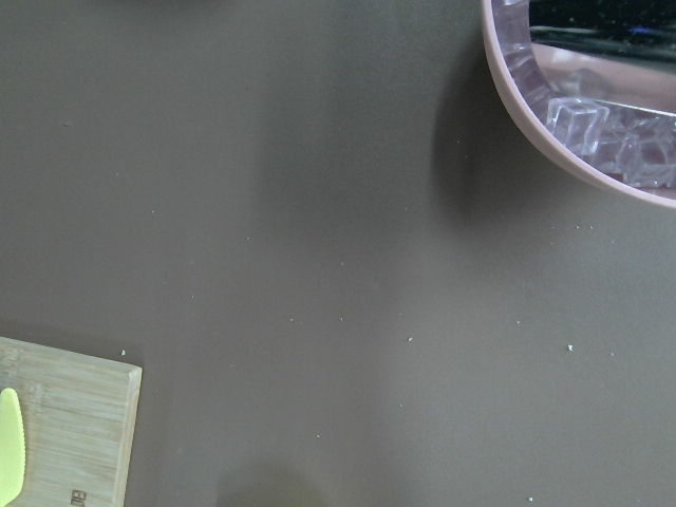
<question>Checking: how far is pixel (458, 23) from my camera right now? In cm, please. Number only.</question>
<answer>30.8</answer>
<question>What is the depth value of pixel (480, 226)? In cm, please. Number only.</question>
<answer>31.0</answer>
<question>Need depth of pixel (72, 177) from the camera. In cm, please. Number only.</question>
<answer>33.4</answer>
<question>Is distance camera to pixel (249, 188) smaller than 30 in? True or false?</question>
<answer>true</answer>
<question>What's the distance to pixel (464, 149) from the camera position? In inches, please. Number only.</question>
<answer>12.2</answer>
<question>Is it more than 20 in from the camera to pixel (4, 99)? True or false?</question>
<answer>false</answer>
